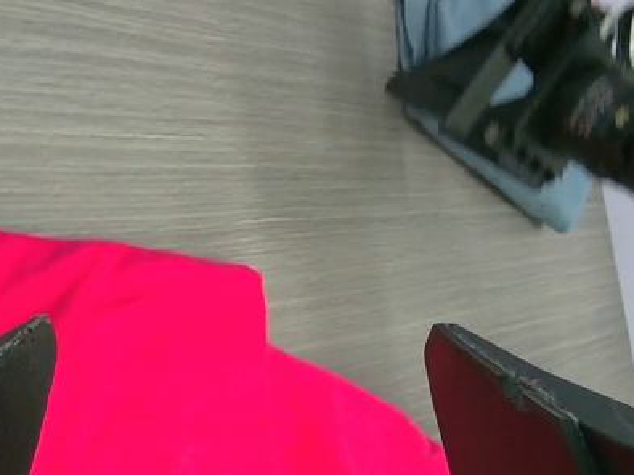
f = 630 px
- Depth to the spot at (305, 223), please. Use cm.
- Approx. 42.0 cm.
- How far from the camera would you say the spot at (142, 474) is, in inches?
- Approx. 11.5 in.
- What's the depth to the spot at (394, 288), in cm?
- Approx. 46.9 cm.
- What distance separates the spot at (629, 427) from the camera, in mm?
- Approx. 86 mm.
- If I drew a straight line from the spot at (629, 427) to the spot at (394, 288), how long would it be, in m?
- Approx. 0.383 m.
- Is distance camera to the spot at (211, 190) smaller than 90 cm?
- Yes.
